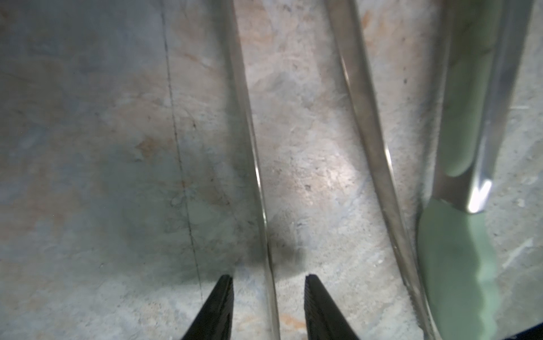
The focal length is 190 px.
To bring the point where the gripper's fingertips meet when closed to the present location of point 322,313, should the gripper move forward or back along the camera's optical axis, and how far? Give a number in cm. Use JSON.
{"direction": "back", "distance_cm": 2.6}

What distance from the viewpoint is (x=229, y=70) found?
7.1 centimetres

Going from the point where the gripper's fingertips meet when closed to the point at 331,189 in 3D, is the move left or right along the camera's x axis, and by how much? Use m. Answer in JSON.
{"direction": "right", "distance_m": 0.030}

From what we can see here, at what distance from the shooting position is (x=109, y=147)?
0.250 ft

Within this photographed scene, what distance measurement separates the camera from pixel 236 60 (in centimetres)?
7.0

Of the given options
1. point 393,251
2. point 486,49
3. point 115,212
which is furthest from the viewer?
point 393,251

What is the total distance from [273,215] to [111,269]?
0.278 feet

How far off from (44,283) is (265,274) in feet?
0.36

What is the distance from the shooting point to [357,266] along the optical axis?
0.355 ft

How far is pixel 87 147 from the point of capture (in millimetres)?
75

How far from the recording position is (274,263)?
10.2cm

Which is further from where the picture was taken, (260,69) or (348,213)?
(348,213)

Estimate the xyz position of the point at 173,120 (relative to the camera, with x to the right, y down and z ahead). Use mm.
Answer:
(-37, -20, 75)

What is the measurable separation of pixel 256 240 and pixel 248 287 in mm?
30

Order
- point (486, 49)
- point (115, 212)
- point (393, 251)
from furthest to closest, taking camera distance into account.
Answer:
point (393, 251)
point (115, 212)
point (486, 49)

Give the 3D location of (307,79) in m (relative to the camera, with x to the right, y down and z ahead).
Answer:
(0.015, -0.034, 0.074)

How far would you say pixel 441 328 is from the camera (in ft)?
0.34

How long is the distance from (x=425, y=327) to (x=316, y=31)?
0.18 meters

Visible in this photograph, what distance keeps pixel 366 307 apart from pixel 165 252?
12.4cm

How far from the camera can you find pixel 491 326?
0.08m

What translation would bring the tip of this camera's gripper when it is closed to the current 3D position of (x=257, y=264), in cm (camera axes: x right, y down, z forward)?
(-0.6, -0.5, 0.6)

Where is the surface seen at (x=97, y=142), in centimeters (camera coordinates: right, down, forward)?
(-6.8, -1.2, 7.5)

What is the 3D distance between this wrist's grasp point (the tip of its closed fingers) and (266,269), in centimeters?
0.8

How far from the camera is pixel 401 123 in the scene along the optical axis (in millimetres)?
83

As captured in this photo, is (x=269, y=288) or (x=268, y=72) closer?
(x=268, y=72)

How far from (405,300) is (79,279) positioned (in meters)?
0.19
